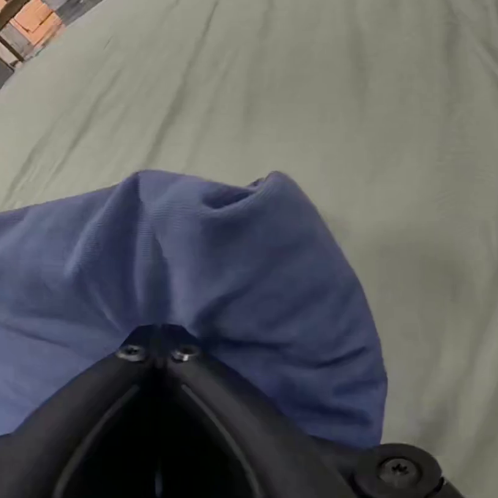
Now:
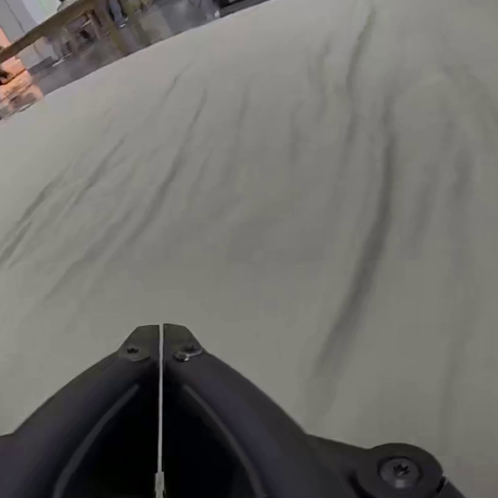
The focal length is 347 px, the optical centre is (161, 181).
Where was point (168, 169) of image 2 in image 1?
[164, 110]
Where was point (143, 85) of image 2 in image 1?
[149, 2]
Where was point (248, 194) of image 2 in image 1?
[281, 150]
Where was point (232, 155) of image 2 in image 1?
[255, 78]
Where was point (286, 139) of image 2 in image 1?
[340, 46]
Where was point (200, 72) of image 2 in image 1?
out of view
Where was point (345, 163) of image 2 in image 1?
[450, 86]
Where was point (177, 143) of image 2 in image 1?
[179, 68]
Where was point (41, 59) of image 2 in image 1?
out of view
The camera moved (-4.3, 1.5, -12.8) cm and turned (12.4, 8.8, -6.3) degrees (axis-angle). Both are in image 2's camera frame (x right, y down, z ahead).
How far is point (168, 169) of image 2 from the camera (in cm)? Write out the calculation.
In image 1: (164, 110)
Lens distortion: small
Corrected for the turn = (164, 110) rotated by (-12.4, -8.8, 6.3) degrees = (114, 184)
Shift in x = 114 - 168 = -54 px
Pixels from centre = 114 - 161 = -47 px
Depth = (focal length * move right - pixels from centre * move ahead) / shift = (347 * (-4.3) - (-47) * (-12.8)) / (-54) = (-1492.1 - 601.6) / (-54) = -2093.7 / (-54) = 38.8 cm
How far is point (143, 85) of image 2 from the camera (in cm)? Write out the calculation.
In image 1: (149, 2)
Lens distortion: too large to triangulate
Depth: about 72.3 cm
